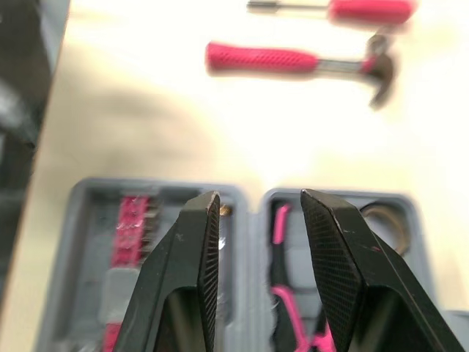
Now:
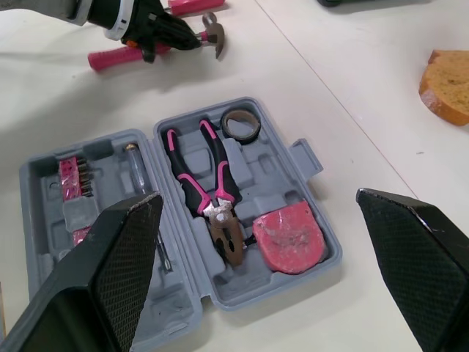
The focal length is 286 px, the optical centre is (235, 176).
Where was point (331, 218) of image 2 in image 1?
out of view
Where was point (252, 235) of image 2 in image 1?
out of view
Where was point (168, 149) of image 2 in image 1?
[272, 238]
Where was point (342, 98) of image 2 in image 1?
out of view
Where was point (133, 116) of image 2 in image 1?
[235, 156]
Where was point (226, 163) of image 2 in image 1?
hidden
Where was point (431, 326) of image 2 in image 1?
on the gripper
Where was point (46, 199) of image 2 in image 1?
[90, 244]
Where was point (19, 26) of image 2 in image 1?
out of view
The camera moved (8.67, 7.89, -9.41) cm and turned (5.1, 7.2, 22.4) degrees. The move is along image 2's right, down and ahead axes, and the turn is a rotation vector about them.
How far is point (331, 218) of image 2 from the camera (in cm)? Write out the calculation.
Same point in image 1: out of view, so can't triangulate
Depth by eye ≈ 27.9 cm
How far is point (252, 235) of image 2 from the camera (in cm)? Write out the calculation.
Same point in image 1: out of view, so can't triangulate
Depth by eye ≈ 26.1 cm
